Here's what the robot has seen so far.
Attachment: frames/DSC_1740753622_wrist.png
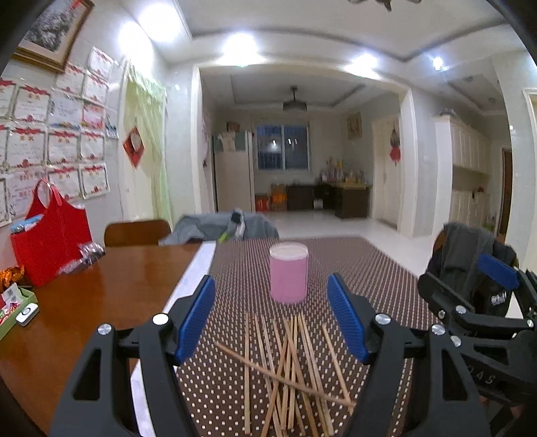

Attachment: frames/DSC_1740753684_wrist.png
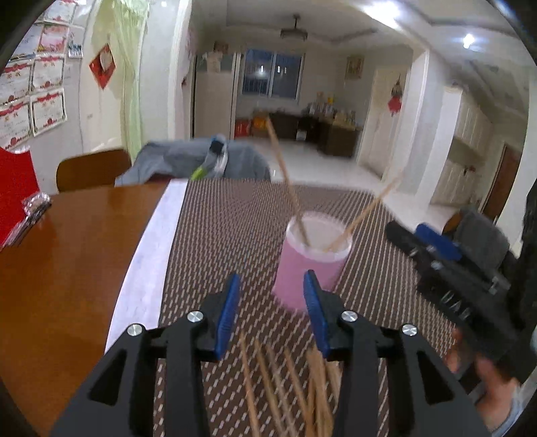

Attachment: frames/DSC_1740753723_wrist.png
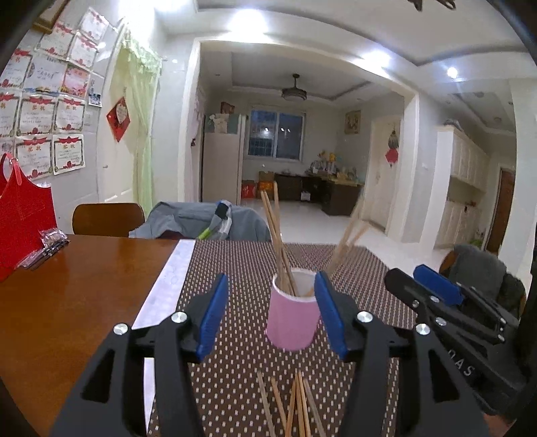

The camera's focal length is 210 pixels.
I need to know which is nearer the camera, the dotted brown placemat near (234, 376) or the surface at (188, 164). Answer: the dotted brown placemat near (234, 376)
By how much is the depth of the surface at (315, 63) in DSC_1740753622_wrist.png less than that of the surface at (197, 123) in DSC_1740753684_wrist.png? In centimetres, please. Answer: 118 centimeters
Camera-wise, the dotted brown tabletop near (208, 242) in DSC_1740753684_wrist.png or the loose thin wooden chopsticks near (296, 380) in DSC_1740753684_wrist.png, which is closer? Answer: the loose thin wooden chopsticks
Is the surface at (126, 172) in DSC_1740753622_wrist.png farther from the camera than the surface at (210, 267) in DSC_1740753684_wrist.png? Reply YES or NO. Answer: YES
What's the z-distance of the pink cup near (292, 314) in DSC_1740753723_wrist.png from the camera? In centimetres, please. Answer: 26 centimeters
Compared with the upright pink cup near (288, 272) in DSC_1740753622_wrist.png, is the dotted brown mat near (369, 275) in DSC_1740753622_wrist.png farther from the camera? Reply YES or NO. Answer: YES
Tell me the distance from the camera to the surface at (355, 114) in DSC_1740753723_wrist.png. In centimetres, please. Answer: 378 centimeters
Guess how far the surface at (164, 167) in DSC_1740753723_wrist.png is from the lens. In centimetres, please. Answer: 220 centimeters
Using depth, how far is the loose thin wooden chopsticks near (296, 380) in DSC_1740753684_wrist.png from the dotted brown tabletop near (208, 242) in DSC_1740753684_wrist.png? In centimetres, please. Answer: 27 centimeters
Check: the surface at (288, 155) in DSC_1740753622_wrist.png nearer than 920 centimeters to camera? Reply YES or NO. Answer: YES
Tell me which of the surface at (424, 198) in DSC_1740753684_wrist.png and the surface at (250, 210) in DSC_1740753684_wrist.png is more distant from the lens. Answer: the surface at (424, 198) in DSC_1740753684_wrist.png
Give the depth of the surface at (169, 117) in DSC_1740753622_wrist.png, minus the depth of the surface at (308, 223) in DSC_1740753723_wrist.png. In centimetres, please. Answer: -97 centimeters
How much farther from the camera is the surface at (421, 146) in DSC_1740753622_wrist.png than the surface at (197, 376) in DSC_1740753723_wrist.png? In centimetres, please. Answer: 211 centimeters
